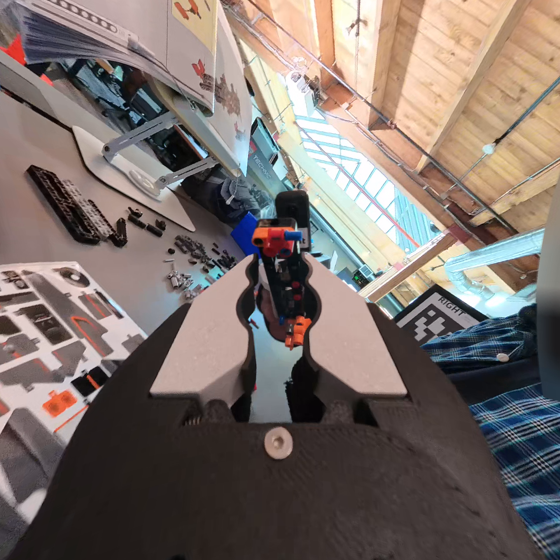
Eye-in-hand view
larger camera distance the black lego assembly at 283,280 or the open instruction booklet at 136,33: the open instruction booklet
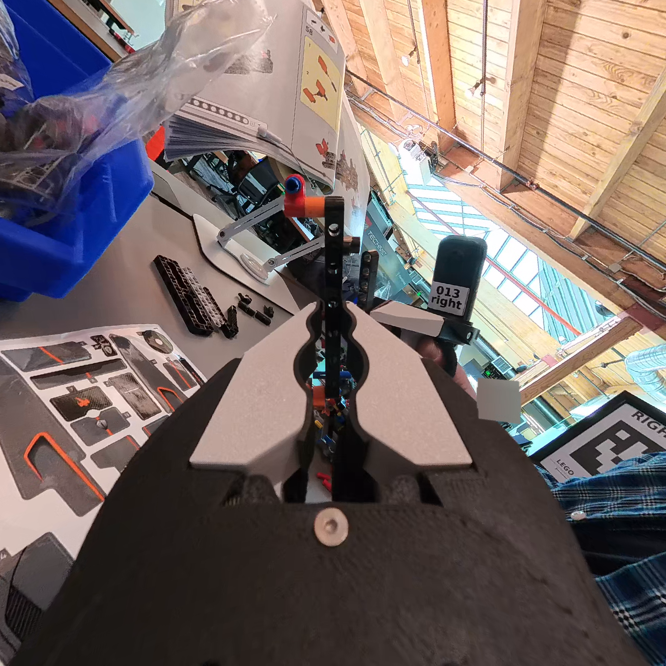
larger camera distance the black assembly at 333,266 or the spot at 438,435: the black assembly at 333,266
